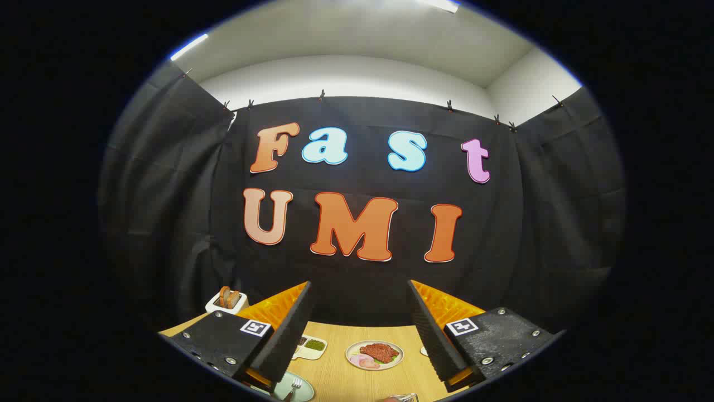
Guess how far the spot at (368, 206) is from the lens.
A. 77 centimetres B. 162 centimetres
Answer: A.
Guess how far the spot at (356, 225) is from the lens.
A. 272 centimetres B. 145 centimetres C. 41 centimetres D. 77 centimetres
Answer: D.
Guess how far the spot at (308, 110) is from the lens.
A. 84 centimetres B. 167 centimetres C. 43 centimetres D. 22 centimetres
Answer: A.
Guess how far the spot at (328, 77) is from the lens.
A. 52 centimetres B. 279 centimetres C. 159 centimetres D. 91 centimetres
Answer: D.
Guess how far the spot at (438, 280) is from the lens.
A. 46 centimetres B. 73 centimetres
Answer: B.
